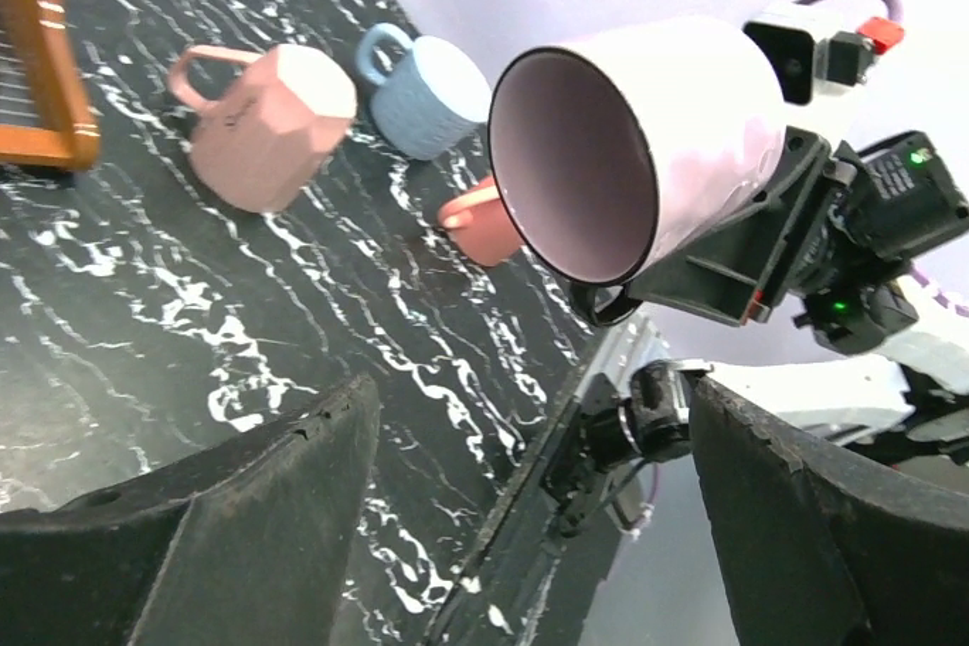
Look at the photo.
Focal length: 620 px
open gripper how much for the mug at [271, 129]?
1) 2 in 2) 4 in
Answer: 2
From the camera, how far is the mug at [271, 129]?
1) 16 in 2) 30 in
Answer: 1
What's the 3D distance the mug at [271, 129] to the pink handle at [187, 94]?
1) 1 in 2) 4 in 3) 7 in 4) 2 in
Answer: 2
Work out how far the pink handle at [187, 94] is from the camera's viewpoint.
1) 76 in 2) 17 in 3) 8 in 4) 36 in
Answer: 2
